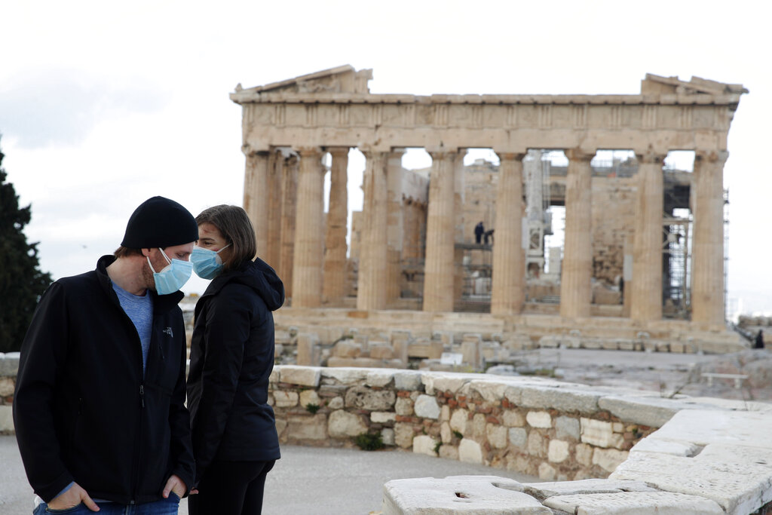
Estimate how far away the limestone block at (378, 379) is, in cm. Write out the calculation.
Edges: (366, 378), (393, 378)
Actual span ≈ 28.4 cm
Apparent span = 393 - 366 = 27 px
Focal length ≈ 830 px
Distance = focal length × actual span / apparent span = 830 × 28.4 / 27 = 873.0 cm
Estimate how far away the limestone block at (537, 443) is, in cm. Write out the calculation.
Edges: (536, 430), (536, 456)
Actual span ≈ 24.3 cm
Apparent span = 456 - 430 = 26 px
Distance = focal length × actual span / apparent span = 830 × 24.3 / 26 = 775.7 cm
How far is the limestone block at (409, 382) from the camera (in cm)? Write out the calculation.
Edges: (394, 381), (421, 381)
Actual span ≈ 28.3 cm
Apparent span = 421 - 394 = 27 px
Distance = focal length × actual span / apparent span = 830 × 28.3 / 27 = 870.0 cm
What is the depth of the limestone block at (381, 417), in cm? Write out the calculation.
Edges: (369, 418), (395, 418)
Actual span ≈ 26.8 cm
Apparent span = 395 - 369 = 26 px
Distance = focal length × actual span / apparent span = 830 × 26.8 / 26 = 855.5 cm
